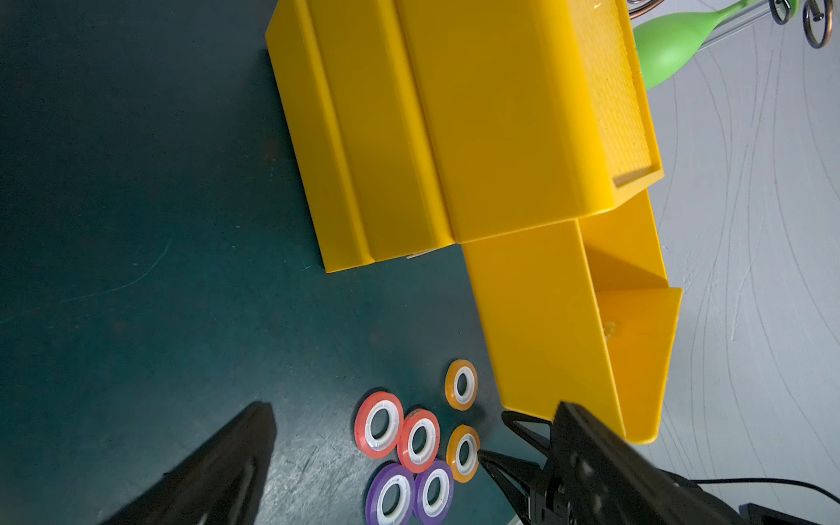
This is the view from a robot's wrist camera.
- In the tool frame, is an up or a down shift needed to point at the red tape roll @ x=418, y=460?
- For pointing at the red tape roll @ x=418, y=460, the required vertical shift in the gripper frame is down.
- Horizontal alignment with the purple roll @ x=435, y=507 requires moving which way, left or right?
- Relative to my fingers, the purple roll @ x=435, y=507 is on my right.
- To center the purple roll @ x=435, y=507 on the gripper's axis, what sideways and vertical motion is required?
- The in-plane displacement from the gripper axis to the purple roll @ x=435, y=507 amounts to 21 millimetres right and 268 millimetres down.
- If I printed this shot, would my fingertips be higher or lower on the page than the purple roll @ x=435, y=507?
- The fingertips are higher in the shot.
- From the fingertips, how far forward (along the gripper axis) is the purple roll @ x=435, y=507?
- In the gripper's forward direction, the gap from the tips to the purple roll @ x=435, y=507 measures 98 millimetres.
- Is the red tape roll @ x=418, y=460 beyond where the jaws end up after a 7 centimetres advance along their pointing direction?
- yes
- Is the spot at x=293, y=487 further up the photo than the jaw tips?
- No.
